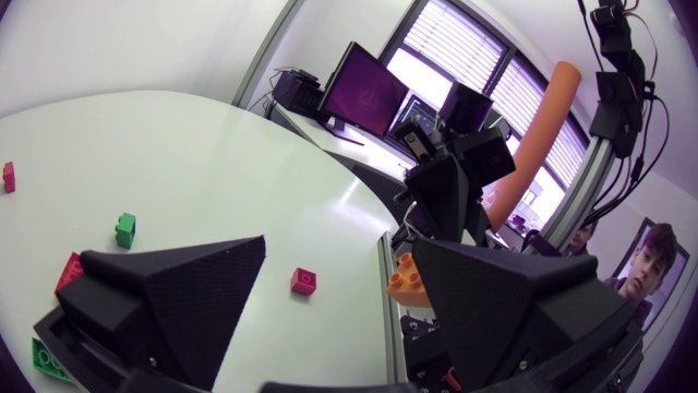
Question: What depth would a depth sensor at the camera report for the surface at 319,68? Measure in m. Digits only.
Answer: 2.07

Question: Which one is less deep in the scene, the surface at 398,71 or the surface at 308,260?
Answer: surface at 308,260

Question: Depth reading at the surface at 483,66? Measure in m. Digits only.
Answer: 2.08

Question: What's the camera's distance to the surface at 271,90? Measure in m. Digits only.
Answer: 1.64

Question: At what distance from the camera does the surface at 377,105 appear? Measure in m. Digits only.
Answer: 1.57

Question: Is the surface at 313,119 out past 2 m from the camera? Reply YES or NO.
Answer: NO

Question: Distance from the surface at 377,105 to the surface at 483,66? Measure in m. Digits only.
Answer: 1.53

